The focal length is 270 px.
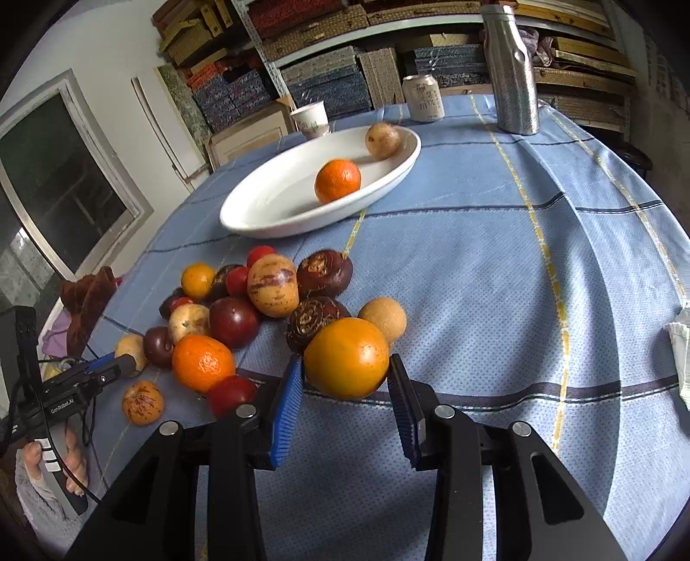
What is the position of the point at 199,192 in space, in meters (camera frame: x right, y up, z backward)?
(-0.375, 0.259, -0.567)

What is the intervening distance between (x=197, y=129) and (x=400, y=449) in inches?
74.72

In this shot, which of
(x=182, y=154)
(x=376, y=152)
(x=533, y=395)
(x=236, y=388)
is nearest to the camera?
(x=533, y=395)

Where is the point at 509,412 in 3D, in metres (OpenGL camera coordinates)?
(0.075, -0.054, -0.097)

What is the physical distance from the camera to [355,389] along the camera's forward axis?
0.101 meters

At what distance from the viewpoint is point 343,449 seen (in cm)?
11.6

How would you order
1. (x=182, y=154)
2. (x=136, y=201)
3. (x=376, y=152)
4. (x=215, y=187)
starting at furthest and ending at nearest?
(x=182, y=154), (x=136, y=201), (x=215, y=187), (x=376, y=152)

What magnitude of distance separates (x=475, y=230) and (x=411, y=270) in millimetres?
65

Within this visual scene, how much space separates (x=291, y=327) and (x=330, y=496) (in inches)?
3.90

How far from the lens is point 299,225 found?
0.707 ft

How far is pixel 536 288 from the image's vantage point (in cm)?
13.5

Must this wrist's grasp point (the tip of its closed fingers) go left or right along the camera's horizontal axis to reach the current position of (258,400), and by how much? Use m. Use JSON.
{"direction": "left", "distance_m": 0.031}

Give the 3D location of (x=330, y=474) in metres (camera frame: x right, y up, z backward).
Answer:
(-0.008, -0.087, -0.108)

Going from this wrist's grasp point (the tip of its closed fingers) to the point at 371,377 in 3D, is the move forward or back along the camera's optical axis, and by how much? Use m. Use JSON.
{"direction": "back", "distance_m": 0.028}

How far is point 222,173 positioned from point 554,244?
73.7cm

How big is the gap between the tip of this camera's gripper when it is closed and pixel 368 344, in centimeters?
3.2

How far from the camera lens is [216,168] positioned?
4.533 feet

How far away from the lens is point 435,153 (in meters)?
0.291

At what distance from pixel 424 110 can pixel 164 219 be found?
1.435 m

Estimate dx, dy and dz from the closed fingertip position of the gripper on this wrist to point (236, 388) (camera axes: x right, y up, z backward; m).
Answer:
(-0.064, -0.016, -0.006)

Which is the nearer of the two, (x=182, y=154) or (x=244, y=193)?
(x=244, y=193)

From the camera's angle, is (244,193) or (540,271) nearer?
(540,271)

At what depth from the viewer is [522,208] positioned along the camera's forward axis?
0.600 feet

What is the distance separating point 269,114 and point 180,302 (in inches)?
52.59

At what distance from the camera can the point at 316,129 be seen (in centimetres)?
45.6

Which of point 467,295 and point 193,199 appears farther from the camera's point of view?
point 193,199

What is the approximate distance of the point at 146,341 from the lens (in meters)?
0.184
